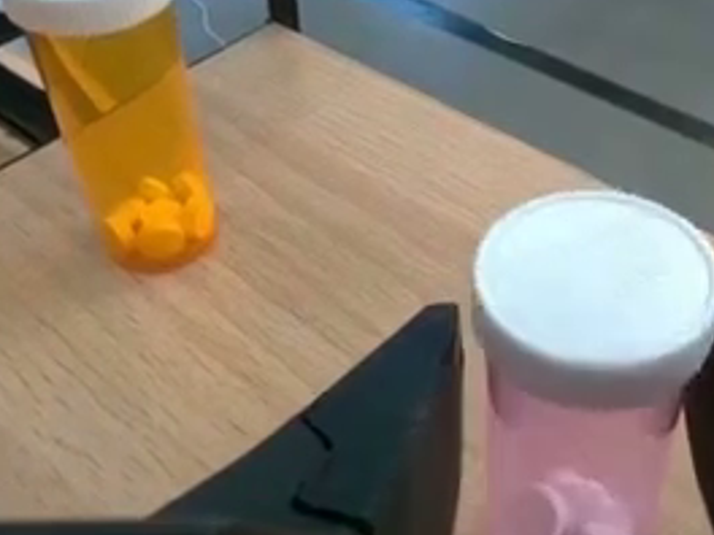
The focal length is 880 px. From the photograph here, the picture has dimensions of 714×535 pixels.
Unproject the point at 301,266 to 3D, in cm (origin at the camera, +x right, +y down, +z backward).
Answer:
(-1.0, -0.1, -17.8)

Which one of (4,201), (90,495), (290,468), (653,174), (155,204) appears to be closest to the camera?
(290,468)

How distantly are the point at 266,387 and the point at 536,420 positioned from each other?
7.7 centimetres

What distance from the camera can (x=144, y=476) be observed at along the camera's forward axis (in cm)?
14.9

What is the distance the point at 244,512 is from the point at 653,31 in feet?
6.902

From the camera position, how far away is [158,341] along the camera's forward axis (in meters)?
0.168

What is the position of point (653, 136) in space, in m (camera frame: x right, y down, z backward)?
(0.600, -0.264, -1.696)

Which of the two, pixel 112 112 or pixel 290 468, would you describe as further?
pixel 112 112

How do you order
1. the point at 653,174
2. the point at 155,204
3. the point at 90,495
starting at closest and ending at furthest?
the point at 90,495 < the point at 155,204 < the point at 653,174

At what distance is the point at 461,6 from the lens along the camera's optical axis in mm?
2073

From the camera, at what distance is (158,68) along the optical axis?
0.153 meters

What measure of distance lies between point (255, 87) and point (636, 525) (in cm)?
15.0

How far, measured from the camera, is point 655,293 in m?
0.085

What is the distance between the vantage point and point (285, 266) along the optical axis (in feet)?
0.585

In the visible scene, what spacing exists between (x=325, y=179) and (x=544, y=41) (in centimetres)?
188.1

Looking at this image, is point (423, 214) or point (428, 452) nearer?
point (428, 452)

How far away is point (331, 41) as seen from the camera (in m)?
2.005

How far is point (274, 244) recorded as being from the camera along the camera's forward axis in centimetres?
18.3

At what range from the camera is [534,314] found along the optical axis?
85mm

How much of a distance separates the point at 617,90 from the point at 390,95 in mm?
1719

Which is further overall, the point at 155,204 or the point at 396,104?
the point at 396,104

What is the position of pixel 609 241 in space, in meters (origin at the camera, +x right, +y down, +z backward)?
(0.027, -0.003, -0.090)

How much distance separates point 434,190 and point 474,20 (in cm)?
194.5
